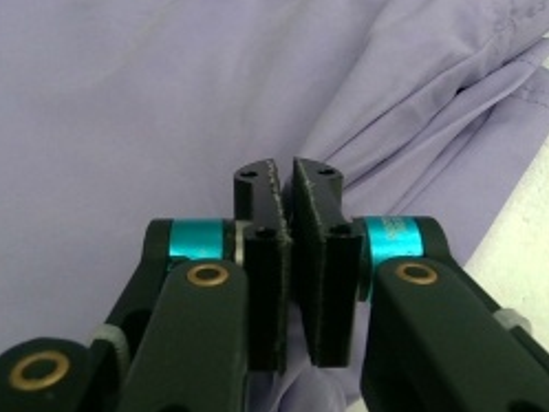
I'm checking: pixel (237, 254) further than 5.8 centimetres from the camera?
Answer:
yes
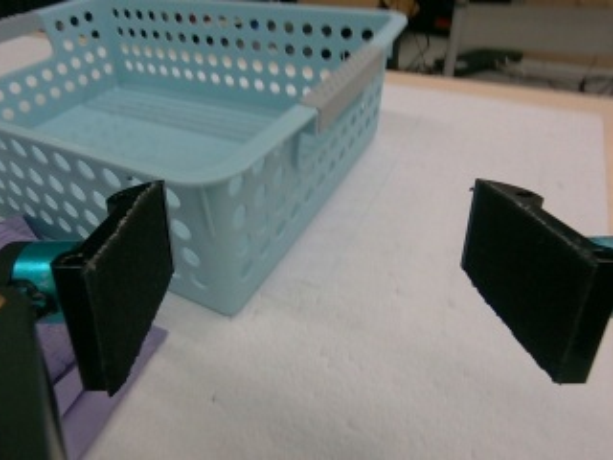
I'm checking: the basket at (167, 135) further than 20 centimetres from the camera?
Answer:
yes
